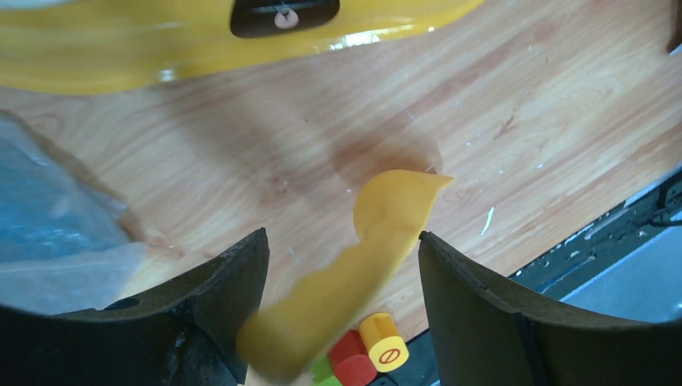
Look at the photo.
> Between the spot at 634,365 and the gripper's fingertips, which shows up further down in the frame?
The spot at 634,365 is further down in the frame.
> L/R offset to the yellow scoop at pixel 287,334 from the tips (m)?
0.017 m to the left, more or less.
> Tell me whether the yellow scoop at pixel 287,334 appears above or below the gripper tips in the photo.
In the photo, the yellow scoop at pixel 287,334 is below the gripper tips.
